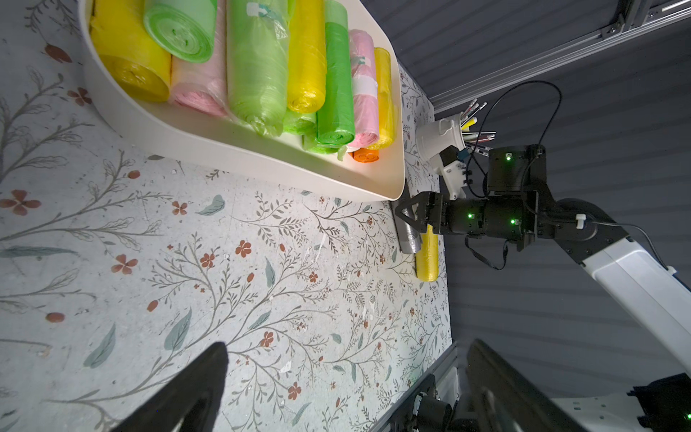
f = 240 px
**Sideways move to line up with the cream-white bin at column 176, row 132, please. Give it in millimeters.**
102 mm to the left.

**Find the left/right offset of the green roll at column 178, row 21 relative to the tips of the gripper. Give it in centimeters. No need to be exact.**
11 cm to the left.

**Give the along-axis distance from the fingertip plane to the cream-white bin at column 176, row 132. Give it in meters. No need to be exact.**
0.09 m.

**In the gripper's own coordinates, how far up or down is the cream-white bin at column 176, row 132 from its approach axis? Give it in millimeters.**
64 mm up.

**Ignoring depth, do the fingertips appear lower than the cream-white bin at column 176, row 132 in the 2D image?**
Yes.

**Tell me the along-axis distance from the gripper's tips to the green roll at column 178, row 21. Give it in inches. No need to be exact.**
5 in.

